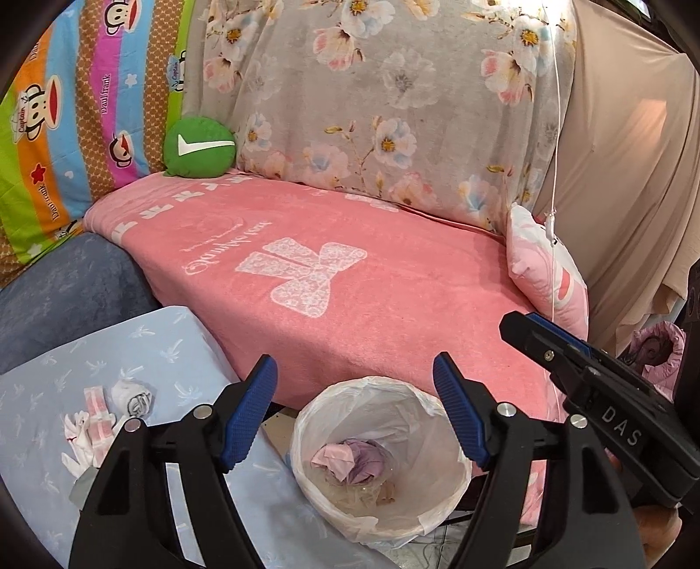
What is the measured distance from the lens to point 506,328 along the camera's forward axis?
134mm

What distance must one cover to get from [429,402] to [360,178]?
813 millimetres

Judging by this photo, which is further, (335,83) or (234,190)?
(234,190)

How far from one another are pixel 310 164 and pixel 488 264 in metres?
0.742

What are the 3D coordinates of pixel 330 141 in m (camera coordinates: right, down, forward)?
(-0.095, -0.527, 0.880)

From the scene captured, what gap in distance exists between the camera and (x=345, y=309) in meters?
0.482

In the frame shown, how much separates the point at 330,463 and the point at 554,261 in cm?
65.8

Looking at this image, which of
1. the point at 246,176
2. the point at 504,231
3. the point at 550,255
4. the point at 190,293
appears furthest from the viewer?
the point at 246,176

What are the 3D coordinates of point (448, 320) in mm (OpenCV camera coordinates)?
(181, 68, 504)

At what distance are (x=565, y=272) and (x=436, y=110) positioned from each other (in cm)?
61.8

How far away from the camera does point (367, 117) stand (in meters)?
0.781

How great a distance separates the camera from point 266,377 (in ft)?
0.350

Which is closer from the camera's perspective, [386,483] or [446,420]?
[446,420]

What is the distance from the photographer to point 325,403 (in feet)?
1.175

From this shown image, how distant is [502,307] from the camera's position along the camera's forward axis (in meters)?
0.563

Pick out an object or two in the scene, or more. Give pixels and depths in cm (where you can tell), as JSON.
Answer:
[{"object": "light blue cushion", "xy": [166, 350], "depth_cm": 36.7}, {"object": "pink pillow", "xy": [547, 267], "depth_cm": 53.0}, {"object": "white cord", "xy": [558, 131]}, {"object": "green round cushion", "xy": [199, 147], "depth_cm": 90.6}, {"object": "pink blanket", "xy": [350, 280], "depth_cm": 55.4}, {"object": "white plastic bag", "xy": [446, 490], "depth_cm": 28.5}]

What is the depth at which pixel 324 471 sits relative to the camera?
1.379 ft

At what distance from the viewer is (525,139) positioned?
2.067 ft
